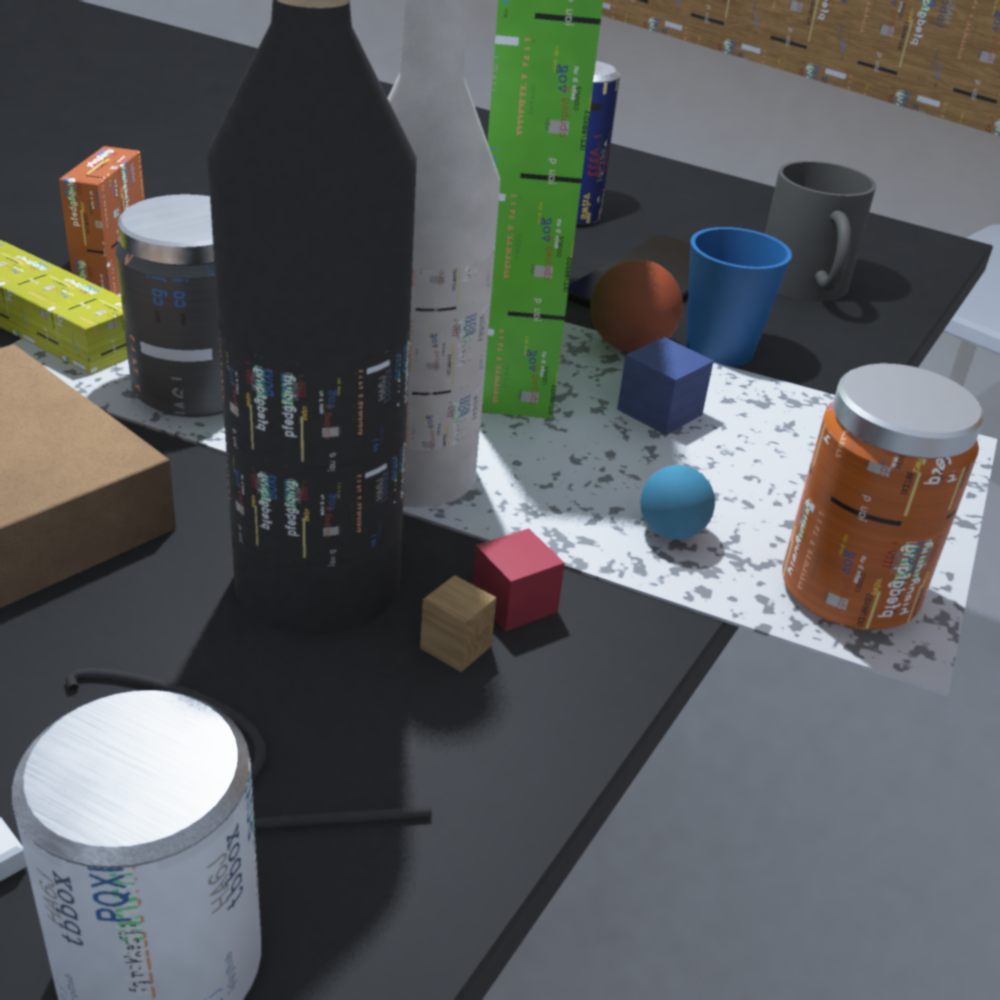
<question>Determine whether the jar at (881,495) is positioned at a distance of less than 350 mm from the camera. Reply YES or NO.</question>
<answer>NO</answer>
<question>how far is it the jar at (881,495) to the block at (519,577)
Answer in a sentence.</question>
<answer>The Euclidean distance from the jar at (881,495) to the block at (519,577) measures 183 mm.</answer>
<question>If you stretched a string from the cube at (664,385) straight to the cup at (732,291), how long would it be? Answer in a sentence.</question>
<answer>Measured point to point, the cube at (664,385) and the cup at (732,291) are 111 mm apart.</answer>
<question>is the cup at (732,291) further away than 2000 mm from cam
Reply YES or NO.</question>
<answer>NO</answer>
